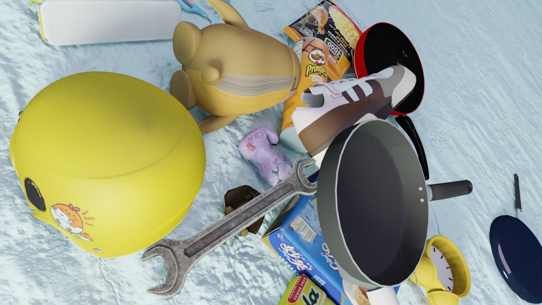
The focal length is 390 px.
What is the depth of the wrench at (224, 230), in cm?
50.7
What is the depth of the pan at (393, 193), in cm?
53.8
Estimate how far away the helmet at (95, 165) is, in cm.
45.6
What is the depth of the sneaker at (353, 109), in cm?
63.5
